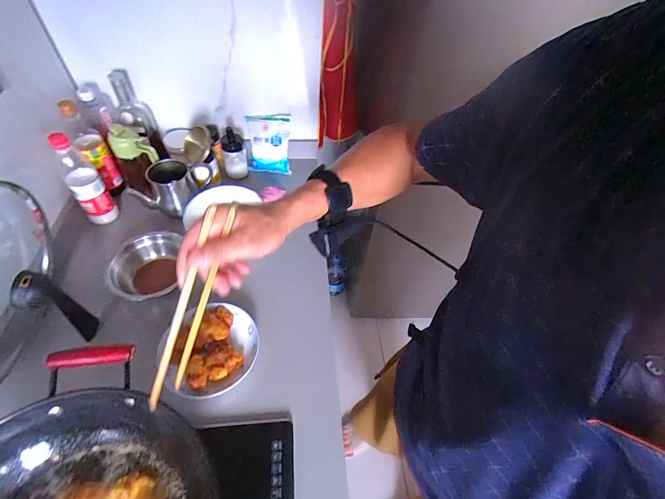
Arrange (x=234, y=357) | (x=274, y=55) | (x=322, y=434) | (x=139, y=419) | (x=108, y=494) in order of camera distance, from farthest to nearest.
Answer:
(x=322, y=434) > (x=274, y=55) > (x=234, y=357) > (x=139, y=419) > (x=108, y=494)

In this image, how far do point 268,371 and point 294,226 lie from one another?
100.2cm

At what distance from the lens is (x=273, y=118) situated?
0.938 m

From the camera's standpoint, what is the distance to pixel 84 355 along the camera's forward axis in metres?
0.443

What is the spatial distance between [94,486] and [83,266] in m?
0.469

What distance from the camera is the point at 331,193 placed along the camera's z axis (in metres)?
0.424

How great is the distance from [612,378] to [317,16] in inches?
37.46

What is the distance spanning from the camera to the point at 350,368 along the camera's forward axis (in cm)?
136.3

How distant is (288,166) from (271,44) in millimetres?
329

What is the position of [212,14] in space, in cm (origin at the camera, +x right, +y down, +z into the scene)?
(-29.2, -57.1, 81.0)

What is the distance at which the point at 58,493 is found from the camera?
0.426 metres

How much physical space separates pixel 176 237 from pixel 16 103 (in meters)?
0.414

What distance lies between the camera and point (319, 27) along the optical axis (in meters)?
0.886

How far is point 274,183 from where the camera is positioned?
3.454 feet

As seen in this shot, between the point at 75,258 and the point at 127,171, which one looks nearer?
the point at 75,258

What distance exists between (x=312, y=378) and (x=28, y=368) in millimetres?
925

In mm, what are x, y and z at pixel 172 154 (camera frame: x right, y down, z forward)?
(-445, -263, 925)

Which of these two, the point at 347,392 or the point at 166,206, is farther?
the point at 347,392

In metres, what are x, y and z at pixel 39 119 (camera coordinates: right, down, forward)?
(-0.643, -0.286, 0.731)

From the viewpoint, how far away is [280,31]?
874mm

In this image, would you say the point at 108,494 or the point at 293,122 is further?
the point at 293,122

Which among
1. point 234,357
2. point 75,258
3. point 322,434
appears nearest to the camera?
point 234,357

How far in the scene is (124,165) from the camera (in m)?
0.866
